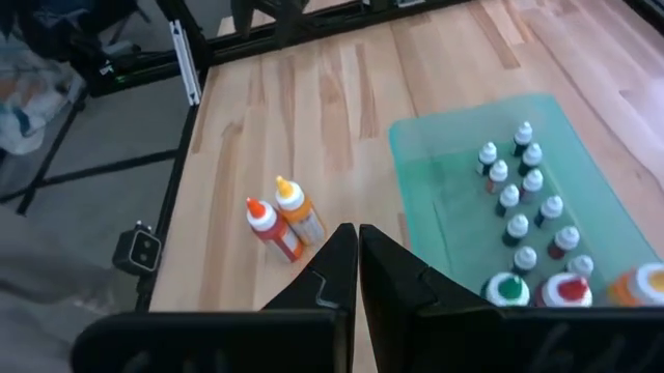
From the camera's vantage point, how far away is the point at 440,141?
433 millimetres

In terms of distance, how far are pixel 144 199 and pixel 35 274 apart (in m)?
1.03

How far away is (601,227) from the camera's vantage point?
1.131 ft

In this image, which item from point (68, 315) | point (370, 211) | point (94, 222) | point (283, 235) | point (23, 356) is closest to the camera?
point (283, 235)

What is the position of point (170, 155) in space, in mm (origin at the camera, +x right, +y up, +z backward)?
(-889, 159, -1878)

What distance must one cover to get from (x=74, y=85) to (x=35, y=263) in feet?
7.76

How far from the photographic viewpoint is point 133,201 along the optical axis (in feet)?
5.72

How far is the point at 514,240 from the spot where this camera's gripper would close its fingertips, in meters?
0.30

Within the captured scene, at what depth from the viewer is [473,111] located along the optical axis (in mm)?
393

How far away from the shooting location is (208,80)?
67.0 centimetres

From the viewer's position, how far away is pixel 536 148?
363mm

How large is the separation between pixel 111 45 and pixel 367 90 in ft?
10.26

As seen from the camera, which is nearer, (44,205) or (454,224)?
(454,224)

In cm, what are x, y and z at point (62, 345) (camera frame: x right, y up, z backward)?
(-62.9, -38.0, -78.8)

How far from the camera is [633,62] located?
17.82 inches

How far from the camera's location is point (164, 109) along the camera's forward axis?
215.3 cm

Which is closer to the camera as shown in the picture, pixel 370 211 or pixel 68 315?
pixel 370 211

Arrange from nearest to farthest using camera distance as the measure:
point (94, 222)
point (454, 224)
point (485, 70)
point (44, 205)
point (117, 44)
point (454, 224), point (485, 70), point (94, 222), point (44, 205), point (117, 44)

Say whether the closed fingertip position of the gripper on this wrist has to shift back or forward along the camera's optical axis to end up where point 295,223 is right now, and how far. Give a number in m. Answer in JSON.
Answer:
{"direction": "forward", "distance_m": 0.254}

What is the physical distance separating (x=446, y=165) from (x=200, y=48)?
0.53 m

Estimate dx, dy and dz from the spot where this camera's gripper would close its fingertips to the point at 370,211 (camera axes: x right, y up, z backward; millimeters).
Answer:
(40, -16, -312)

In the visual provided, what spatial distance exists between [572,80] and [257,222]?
460 millimetres

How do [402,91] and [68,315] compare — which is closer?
[402,91]

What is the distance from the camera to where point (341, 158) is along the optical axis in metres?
0.48

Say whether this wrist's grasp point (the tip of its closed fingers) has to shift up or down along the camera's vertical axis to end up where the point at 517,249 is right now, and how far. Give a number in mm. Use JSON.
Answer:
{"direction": "down", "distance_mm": 50}

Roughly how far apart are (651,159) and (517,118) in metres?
0.15

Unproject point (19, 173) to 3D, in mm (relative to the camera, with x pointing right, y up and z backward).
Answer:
(-1994, 69, -2146)
